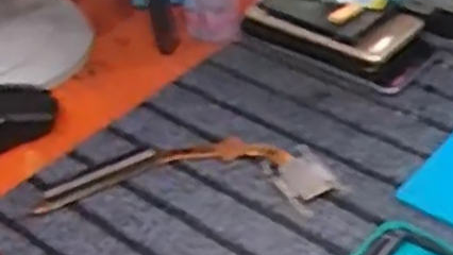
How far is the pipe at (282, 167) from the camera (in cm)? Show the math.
Edge pixels: (46, 190), (342, 186)
Real span ≈ 20.9 cm
Apparent span = √((342 - 46)² + (190 - 186)²) = 296 px
Focal length ≈ 830 px
Distance = focal length · real span / apparent span = 830 · 20.9 / 296 = 58.6 cm
